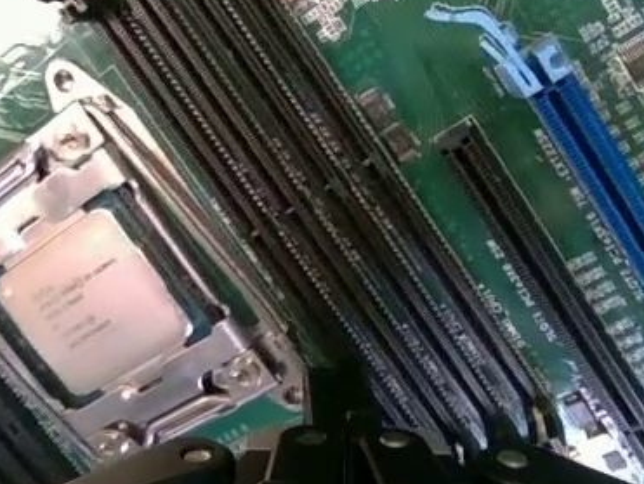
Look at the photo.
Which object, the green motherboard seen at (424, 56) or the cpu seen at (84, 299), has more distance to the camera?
The cpu
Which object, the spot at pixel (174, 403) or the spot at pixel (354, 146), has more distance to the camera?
The spot at pixel (174, 403)
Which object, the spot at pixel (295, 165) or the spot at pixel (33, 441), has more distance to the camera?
The spot at pixel (33, 441)
